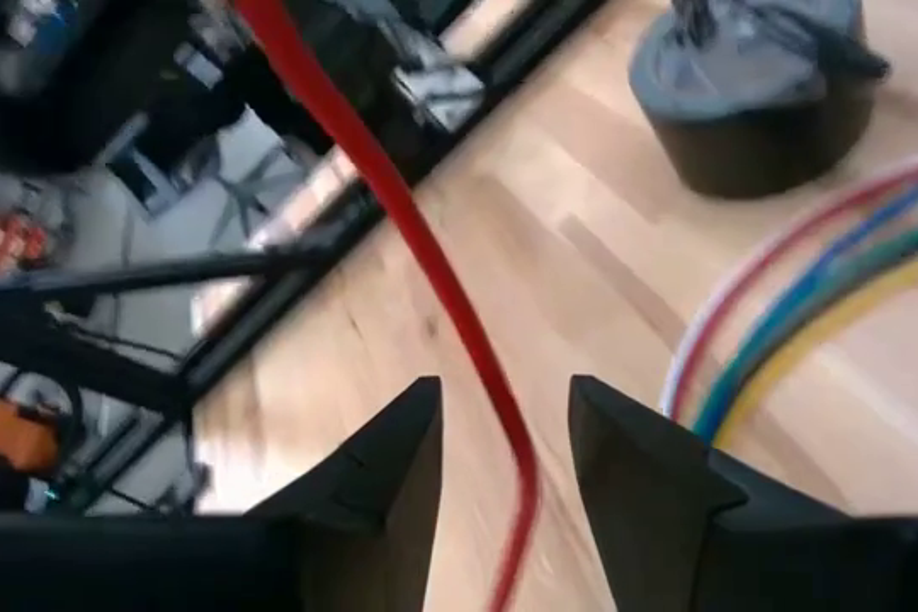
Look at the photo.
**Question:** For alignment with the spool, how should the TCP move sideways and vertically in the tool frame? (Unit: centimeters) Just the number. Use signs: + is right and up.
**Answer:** [12.2, 5.4]

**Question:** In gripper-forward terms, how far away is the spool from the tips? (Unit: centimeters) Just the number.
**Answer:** 16.6

